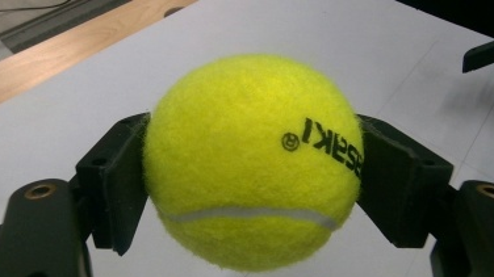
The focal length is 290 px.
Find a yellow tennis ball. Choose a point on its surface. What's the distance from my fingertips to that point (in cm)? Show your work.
Where the fingertips would meet: pixel (242, 145), depth ~ 10.8 cm
Yellow tennis ball: pixel (254, 156), depth ~ 7.5 cm
Forward = object depth - fingertip depth = 7.5 - 10.8 = -3.3 cm
Right of the fingertips ~ 0.2 cm
Down from the fingertips ~ 0.4 cm
Straight-line distance = sqrt(forward**2 + right**2 + down**2) = sqrt((-3.3)**2 + 0.2**2 + 0.4**2) = 3.3 cm
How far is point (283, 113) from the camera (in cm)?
7.7
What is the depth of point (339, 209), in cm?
8.3
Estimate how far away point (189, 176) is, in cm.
8.0
